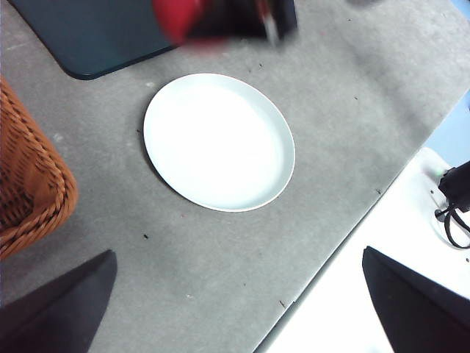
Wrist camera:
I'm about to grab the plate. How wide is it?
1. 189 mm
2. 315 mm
1
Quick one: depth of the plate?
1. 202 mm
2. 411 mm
2
